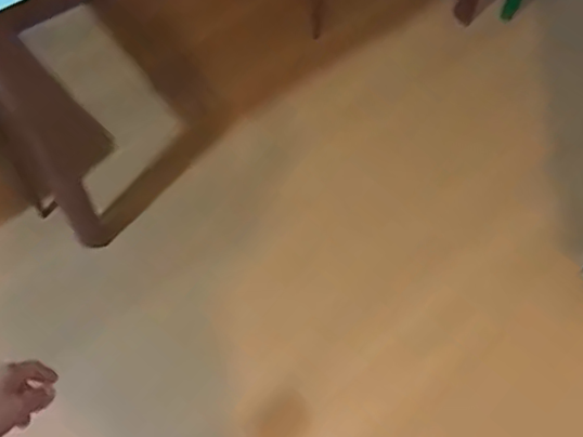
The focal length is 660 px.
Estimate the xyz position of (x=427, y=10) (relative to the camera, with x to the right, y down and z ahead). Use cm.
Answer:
(35.4, -54.7, 168.7)

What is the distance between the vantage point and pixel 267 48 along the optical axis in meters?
1.56

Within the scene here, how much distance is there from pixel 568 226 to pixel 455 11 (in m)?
0.62

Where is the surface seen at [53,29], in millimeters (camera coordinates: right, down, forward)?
(-572, -454, 1501)

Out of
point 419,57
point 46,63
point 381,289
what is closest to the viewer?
point 381,289

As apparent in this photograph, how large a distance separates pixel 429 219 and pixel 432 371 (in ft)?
0.96

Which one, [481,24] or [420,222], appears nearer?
[420,222]

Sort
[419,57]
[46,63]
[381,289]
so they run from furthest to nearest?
[419,57] > [46,63] > [381,289]

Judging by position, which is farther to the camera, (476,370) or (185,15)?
(185,15)

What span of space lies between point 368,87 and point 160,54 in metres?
0.50

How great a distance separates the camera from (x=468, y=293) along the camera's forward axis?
1.31 meters

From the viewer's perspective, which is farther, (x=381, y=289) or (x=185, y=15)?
(x=185, y=15)

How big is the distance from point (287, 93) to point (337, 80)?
0.13 m

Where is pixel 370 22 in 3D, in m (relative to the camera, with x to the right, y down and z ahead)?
(0.202, -0.508, 1.656)

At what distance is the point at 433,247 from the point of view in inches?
52.52

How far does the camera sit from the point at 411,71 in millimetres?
1611

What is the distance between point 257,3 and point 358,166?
49.9 cm

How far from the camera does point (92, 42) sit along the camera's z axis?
1491mm

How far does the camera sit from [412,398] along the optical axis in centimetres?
124.5

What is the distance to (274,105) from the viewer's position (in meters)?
1.53

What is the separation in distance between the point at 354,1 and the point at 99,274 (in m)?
0.93

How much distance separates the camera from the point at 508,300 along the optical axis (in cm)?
131.6

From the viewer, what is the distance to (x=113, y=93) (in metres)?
1.48
